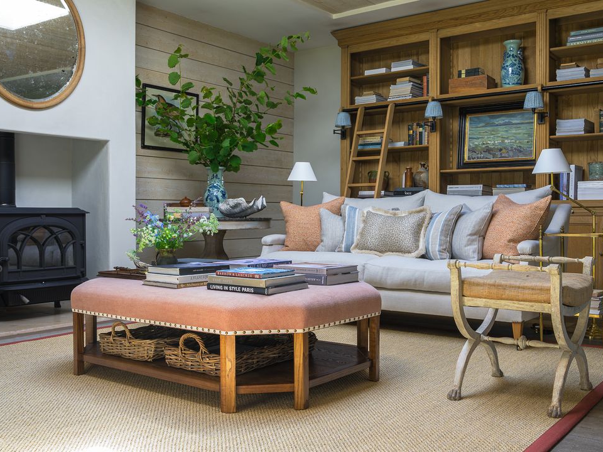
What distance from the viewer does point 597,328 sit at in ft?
11.5

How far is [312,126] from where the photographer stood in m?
6.75

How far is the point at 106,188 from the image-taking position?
4713 mm

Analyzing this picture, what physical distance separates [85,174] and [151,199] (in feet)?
2.29

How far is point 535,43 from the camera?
5.32 m

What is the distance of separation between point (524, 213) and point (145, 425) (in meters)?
2.45

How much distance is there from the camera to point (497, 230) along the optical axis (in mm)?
3658

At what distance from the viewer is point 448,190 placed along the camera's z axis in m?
5.43

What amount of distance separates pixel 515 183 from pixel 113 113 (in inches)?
136

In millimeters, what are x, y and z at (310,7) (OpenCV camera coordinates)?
(84, -1966, 5517)

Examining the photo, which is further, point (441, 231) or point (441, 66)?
point (441, 66)

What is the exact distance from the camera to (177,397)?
2.45 m

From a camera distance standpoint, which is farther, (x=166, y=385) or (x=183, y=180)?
(x=183, y=180)

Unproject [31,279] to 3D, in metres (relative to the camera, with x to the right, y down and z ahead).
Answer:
(-1.75, 0.35, 4.10)

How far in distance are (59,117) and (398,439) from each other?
3.45 m

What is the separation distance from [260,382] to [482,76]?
12.9 feet

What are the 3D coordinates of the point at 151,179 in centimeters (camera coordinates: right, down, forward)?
(-131, -41, 546)

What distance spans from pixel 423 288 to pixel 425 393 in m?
1.21

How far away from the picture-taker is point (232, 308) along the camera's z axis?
7.11 ft

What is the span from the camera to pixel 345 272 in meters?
2.64

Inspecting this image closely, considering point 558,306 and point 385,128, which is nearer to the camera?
point 558,306

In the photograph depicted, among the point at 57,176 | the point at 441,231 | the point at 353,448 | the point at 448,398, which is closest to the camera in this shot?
the point at 353,448

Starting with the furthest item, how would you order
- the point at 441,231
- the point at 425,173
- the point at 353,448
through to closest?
the point at 425,173, the point at 441,231, the point at 353,448
